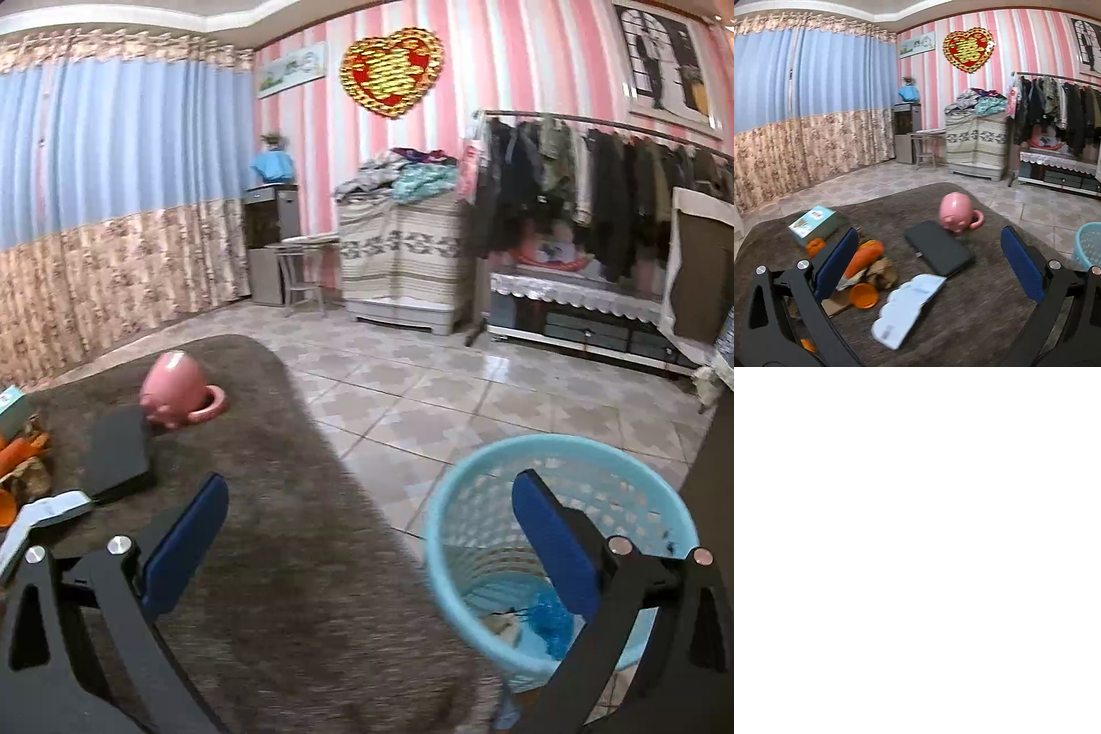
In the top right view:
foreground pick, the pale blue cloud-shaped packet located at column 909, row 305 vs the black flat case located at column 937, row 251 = pale blue cloud-shaped packet
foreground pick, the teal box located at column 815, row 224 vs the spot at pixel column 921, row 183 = teal box located at column 815, row 224
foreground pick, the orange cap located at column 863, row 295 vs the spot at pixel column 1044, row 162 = orange cap located at column 863, row 295
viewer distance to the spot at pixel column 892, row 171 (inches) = 101.8
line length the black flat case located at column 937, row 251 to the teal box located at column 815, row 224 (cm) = 27.2
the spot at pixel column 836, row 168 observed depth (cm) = 243.4
